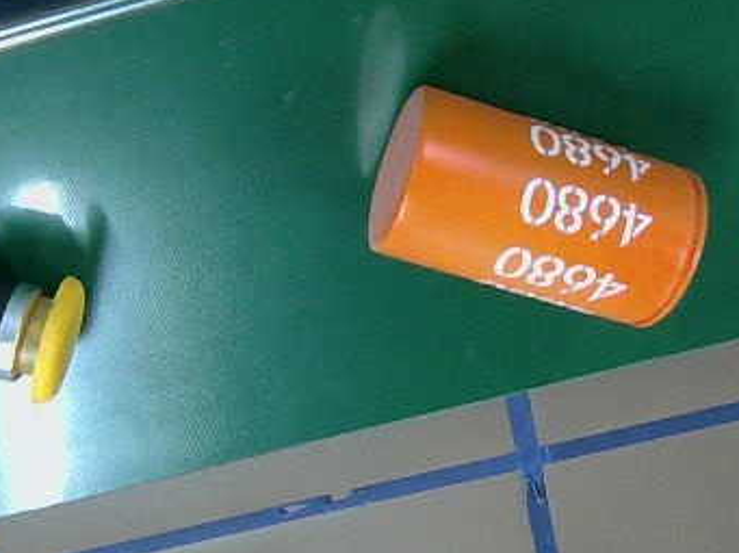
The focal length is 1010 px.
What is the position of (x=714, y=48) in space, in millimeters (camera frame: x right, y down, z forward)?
(93, -62, 275)

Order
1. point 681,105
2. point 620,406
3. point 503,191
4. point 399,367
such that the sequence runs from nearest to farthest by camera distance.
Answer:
1. point 503,191
2. point 681,105
3. point 399,367
4. point 620,406

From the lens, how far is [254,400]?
324 millimetres

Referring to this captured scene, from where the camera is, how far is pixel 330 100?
277 millimetres

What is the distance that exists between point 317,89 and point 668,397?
22.7 cm

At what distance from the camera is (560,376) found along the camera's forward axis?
0.325m

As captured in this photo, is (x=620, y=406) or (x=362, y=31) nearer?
(x=362, y=31)

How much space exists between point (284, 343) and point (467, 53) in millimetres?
105

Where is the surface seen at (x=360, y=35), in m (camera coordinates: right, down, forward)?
(-0.002, -0.064, 0.269)

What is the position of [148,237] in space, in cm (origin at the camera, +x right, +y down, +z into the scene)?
(-6.5, -1.1, 29.4)

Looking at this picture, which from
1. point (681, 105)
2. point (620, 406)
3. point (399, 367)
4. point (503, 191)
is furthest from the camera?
point (620, 406)

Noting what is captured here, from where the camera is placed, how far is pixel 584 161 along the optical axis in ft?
0.862

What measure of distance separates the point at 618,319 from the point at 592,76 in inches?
2.68

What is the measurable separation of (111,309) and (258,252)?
1.93 inches

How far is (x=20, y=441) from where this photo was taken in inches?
12.88

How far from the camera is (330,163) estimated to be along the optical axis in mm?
286

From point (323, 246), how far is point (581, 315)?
84 mm

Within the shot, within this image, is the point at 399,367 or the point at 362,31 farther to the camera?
the point at 399,367

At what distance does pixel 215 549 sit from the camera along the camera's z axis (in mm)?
452

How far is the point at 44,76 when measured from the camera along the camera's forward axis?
0.269m

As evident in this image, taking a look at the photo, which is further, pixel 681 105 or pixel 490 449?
pixel 490 449

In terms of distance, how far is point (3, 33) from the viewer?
0.265 meters

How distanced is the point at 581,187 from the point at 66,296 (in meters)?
0.148
